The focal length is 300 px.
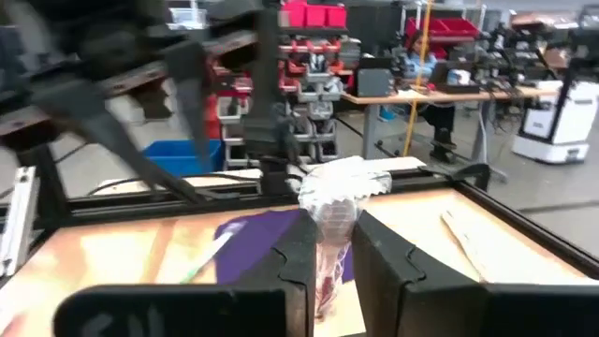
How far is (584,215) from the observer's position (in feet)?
6.850

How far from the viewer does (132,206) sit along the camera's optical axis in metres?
0.513

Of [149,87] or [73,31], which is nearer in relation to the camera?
[73,31]

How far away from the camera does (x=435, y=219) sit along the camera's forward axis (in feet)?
1.680

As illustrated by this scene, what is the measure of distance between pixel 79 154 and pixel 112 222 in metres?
3.411

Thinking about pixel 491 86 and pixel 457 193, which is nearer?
pixel 457 193

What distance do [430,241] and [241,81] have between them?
1.848 m

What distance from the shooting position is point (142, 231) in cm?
47.7

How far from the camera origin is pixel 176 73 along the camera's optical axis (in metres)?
0.182

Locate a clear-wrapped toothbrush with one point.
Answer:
[336, 200]

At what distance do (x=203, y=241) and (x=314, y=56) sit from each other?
182.0 centimetres

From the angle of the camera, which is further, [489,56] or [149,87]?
[489,56]

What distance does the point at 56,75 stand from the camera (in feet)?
0.558

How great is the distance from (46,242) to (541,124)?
3.794 m

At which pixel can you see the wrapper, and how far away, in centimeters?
[328,245], 10.0 centimeters

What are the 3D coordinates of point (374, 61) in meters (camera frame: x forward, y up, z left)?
(2.052, 0.738, -0.504)

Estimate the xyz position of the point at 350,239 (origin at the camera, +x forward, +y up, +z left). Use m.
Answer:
(0.099, -0.023, -0.016)

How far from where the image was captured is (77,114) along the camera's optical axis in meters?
0.166

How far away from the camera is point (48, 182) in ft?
1.495
